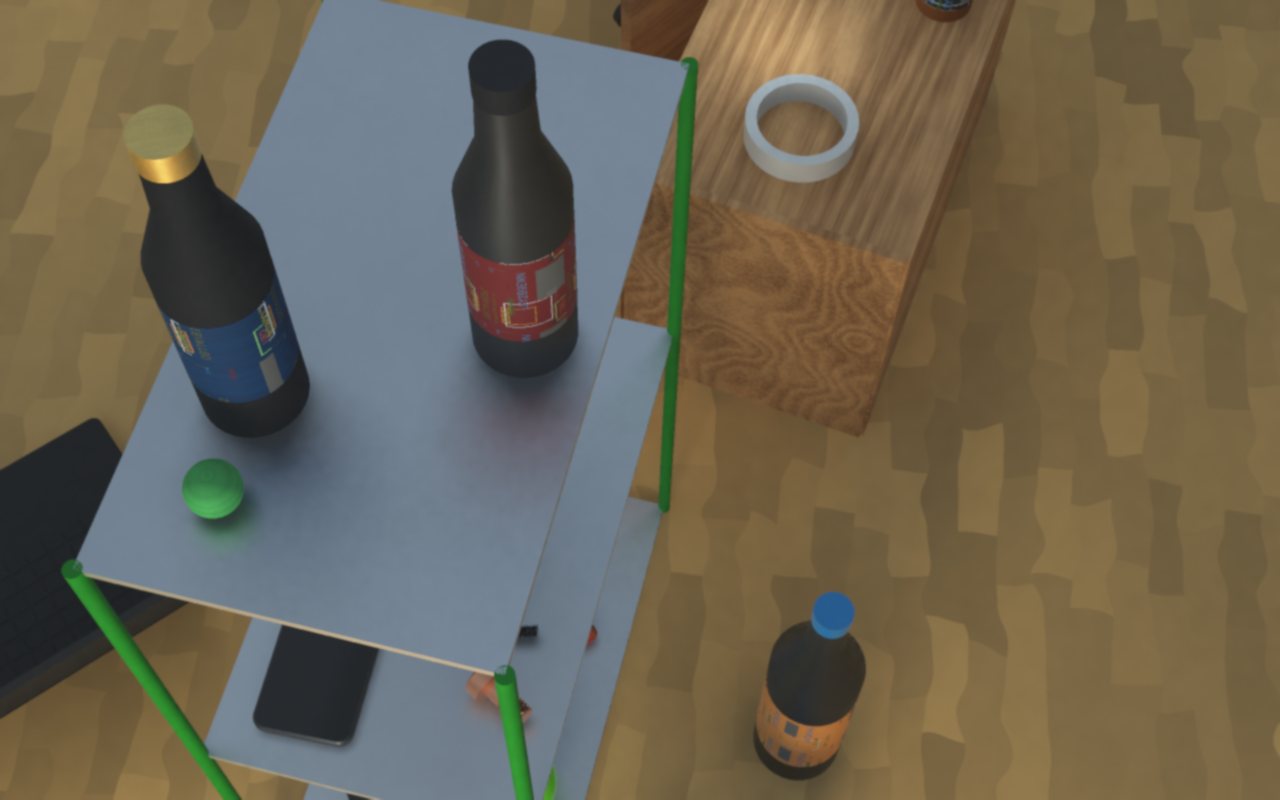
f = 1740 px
[request] How far from the camera would you say the bottle at [515, 221] is?
a) 0.5 metres
b) 1.4 metres
c) 0.8 metres
[reply] c
[request] Find the depth of the spot at [448, 771].
a) 4.4 metres
b) 1.2 metres
c) 0.6 metres
d) 2.3 metres
[reply] b
[request] Roughly how far is the spot at [249, 793] from the bottle at [515, 221] in the actual scene?
a) 0.8 metres
b) 0.2 metres
c) 0.1 metres
d) 0.5 metres
[reply] a
[request] Tell me which of the spot at [491, 762] and the spot at [199, 612] sits nearer to the lens.
a) the spot at [491, 762]
b) the spot at [199, 612]
[reply] a
[request] Estimate the distance between the camera and the spot at [794, 763].
a) 1.5 metres
b) 2.6 metres
c) 0.8 metres
[reply] a
[request] Looking at this photo, what's the depth of the spot at [1225, 451]?
a) 2.8 metres
b) 8.1 metres
c) 4.8 metres
d) 1.7 metres
[reply] d
[request] How far off is the spot at [1225, 451] from the spot at [491, 762]?
a) 0.8 metres
b) 1.7 metres
c) 0.4 metres
[reply] a
